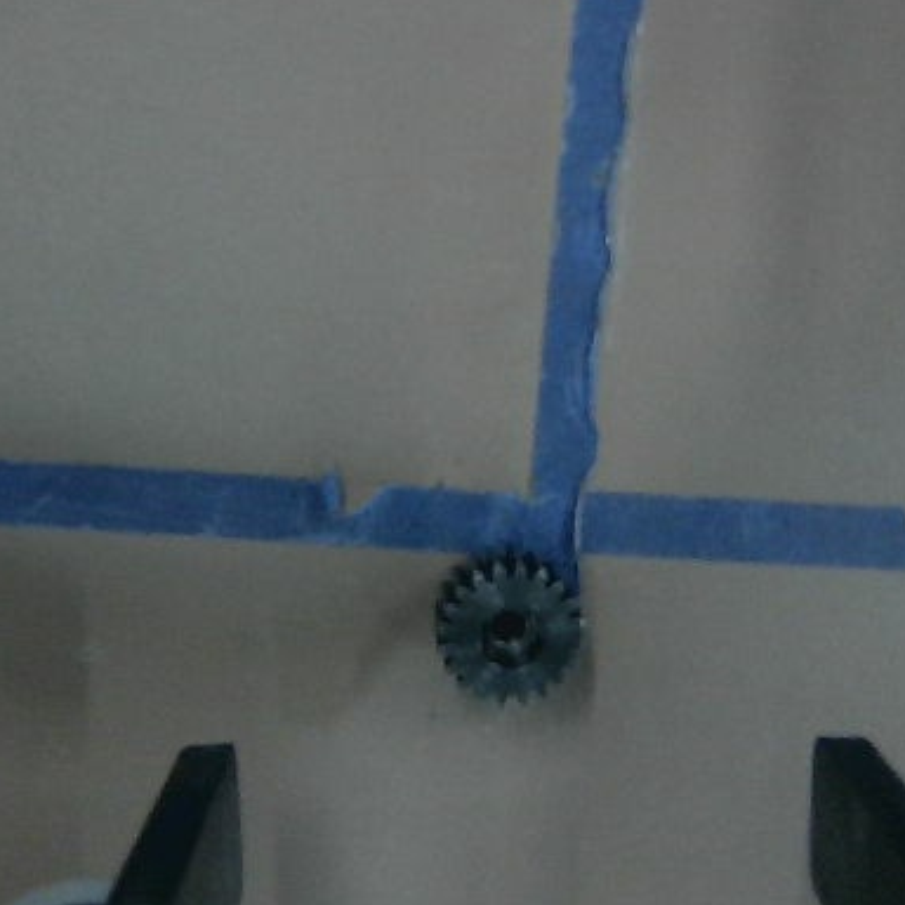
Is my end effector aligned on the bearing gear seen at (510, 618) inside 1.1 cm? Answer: No
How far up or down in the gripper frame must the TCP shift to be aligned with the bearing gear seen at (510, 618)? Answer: 2.2 cm up
